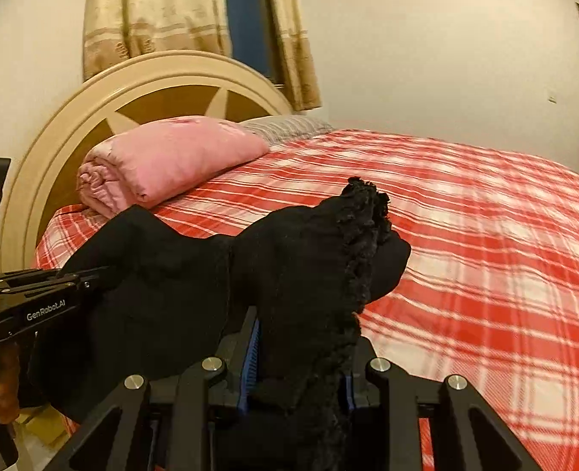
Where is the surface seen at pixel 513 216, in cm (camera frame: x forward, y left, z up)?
(39.8, -46.5, 4.5)

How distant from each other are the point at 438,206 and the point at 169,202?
25.72 inches

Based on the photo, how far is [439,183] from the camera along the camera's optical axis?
0.588 m

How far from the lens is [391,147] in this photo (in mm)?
958

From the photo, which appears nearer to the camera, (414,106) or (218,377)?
(218,377)

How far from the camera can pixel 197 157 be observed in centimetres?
67.0

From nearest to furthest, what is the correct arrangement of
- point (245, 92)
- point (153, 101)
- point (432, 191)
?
point (432, 191) → point (153, 101) → point (245, 92)

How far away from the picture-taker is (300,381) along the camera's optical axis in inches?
2.99

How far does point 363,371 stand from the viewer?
0.074m

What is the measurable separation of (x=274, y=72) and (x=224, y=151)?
50.65 inches

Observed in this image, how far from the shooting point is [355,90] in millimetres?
1731

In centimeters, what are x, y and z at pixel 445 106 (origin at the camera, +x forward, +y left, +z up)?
(155.3, -117.1, 98.8)

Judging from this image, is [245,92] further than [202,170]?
Yes

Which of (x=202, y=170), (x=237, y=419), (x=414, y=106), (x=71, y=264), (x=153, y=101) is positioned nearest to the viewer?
(x=237, y=419)

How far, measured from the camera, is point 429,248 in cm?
36.5

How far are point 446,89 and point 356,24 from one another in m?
0.827

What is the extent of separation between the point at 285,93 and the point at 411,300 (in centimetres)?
178.5

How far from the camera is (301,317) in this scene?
3.84 inches

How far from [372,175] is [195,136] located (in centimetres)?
51.2

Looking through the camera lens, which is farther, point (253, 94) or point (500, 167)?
point (253, 94)

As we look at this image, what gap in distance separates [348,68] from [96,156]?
180.2 cm

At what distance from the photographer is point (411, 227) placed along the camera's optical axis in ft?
1.393

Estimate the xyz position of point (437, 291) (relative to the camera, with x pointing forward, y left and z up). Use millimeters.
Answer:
(286, -186, -68)
